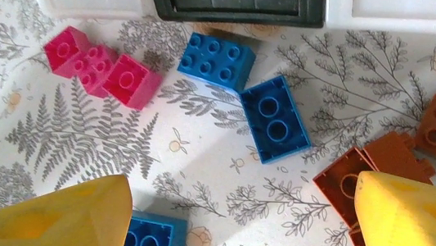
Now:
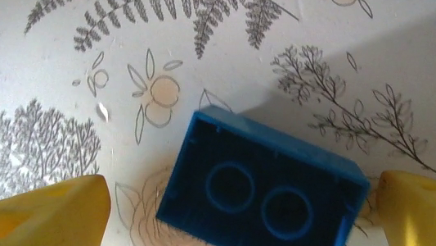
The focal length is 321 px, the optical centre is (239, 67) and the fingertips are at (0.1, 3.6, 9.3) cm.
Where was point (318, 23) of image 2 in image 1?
[167, 161]
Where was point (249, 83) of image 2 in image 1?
[145, 195]
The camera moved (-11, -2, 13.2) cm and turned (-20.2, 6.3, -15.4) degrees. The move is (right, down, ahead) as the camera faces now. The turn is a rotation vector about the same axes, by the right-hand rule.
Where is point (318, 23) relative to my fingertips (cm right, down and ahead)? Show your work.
Match in image 1: (167, 161)
Lens distortion: small
Corrected for the turn = (167, 161) rotated by (20.2, -6.3, 15.4) degrees = (124, 20)
Disparity in x = 124 - 318 = -194 px
Pixels from centre = 124 - 239 = -115 px
Depth = (focal length × move right - pixels from centre × move ahead) / disparity = (321 × (-11) - (-115) × 13.2) / (-194) = (-3531 - (-1518)) / (-194) = -2013 / (-194) = 10.4 cm
Right of the camera = (x - centre x) × depth / focal length = (318 - 239) × 10.4 / 321 = 2.6 cm
Down from the camera = (y - centre y) × depth / focal length = (23 - 67) × 10.4 / 321 = -1.4 cm
From the fingertips = (right, down, depth) - fingertips = (2.6, -1.4, 10.4) - (0.1, 3.6, 9.3) = (2.5, -5.0, 1.1) cm
Between the fingers? no
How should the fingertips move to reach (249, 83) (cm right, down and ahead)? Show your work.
Match in image 1: (145, 195)
Lens distortion: small
Corrected for the turn = (145, 195) rotated by (20.2, -6.3, 15.4) degrees = (97, 46)
Disparity in x = 97 - 249 = -152 px
Pixels from centre = 97 - 239 = -142 px
Depth = (focal length × move right - pixels from centre × move ahead) / disparity = (321 × (-11) - (-142) × 13.2) / (-152) = (-3531 - (-1874.4)) / (-152) = -1656.6 / (-152) = 10.9 cm
Right of the camera = (x - centre x) × depth / focal length = (249 - 239) × 10.9 / 321 = 0.3 cm
Down from the camera = (y - centre y) × depth / focal length = (83 - 67) × 10.9 / 321 = 0.5 cm
From the fingertips = (right, down, depth) - fingertips = (0.3, 0.5, 10.9) - (0.1, 3.6, 9.3) = (0.2, -3.1, 1.6) cm
Between the fingers? no
